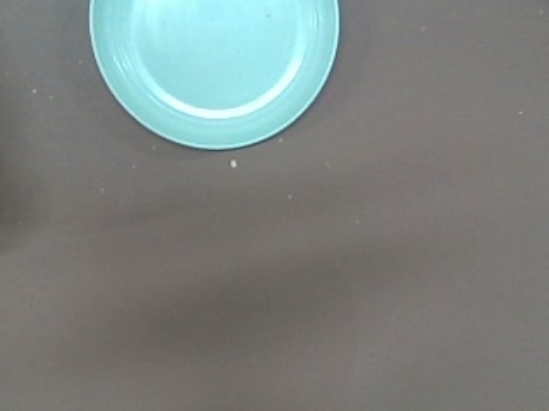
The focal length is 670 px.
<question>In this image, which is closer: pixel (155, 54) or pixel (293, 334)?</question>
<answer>Pixel (155, 54)</answer>
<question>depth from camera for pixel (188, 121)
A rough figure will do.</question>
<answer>0.56 m</answer>
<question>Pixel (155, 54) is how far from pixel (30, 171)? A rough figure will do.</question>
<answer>0.15 m</answer>
